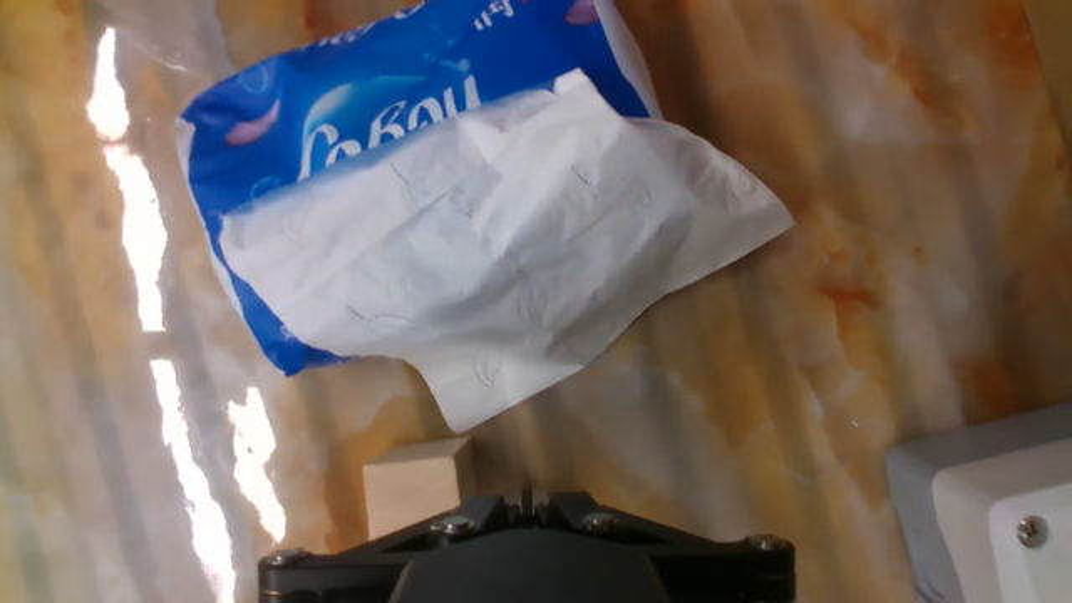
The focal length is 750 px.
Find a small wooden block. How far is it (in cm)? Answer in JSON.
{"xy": [422, 476], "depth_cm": 23.9}
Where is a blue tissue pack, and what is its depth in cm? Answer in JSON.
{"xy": [337, 97], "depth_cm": 22.2}
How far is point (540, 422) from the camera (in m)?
0.268
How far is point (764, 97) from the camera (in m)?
0.262
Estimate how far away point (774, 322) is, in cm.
26.3
